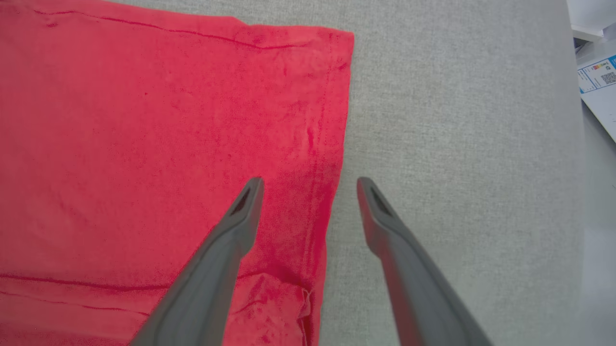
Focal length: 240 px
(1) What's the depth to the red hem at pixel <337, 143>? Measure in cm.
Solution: Around 17.2 cm.
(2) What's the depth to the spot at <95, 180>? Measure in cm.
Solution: Around 15.6 cm.
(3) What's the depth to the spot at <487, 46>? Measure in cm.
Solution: Around 19.5 cm.
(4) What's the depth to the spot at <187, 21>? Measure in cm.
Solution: Around 17.0 cm.
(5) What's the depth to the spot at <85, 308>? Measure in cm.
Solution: Around 15.4 cm.
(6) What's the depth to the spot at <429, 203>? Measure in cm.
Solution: Around 17.8 cm.
